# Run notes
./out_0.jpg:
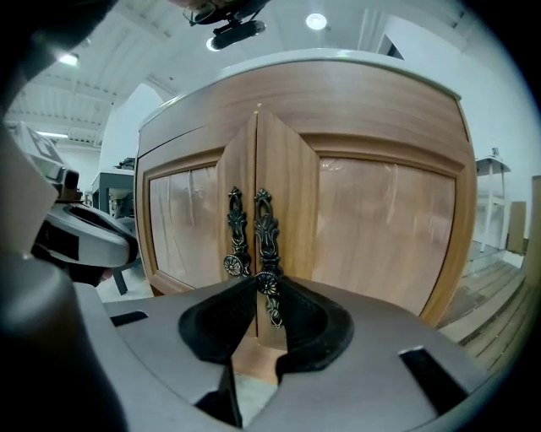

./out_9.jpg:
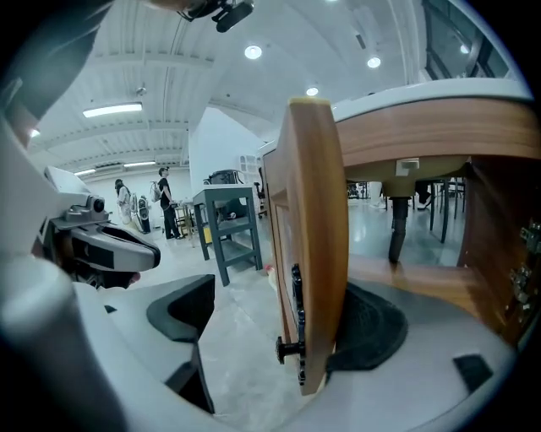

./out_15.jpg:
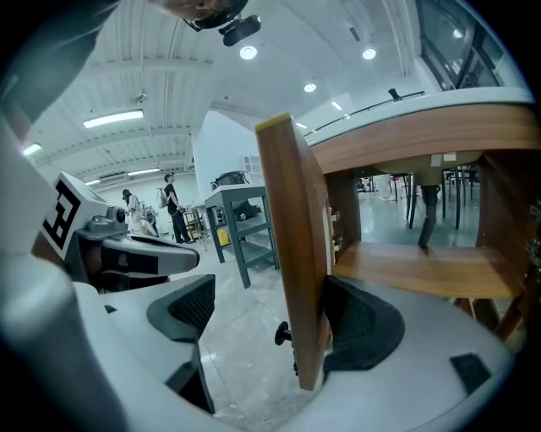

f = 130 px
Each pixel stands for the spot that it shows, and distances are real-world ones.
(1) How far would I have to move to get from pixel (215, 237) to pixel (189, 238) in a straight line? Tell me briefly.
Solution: Straight line: 187.0 centimeters.
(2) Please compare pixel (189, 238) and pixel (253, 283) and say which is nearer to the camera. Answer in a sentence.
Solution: The closer one is pixel (253, 283).
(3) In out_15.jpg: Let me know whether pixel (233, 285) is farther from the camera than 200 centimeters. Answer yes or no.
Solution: No
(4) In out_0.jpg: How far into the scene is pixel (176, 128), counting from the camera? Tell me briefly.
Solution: Looks like 14.1 centimeters.
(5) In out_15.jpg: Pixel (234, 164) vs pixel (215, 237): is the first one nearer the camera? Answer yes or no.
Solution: No
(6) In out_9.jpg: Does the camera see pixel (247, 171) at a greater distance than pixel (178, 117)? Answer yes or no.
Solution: Yes
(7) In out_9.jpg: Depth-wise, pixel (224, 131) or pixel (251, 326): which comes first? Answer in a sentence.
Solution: Pretty sure it's pixel (251, 326).
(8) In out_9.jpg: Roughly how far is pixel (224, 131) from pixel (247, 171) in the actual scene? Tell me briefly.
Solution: 149.1 centimeters
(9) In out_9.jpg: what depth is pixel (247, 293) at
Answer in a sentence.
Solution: It's about 78.5 centimeters away.
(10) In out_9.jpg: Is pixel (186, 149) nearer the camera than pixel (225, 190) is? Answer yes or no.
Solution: No
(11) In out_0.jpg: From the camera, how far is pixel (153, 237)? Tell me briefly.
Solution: Maybe 19.2 centimeters.
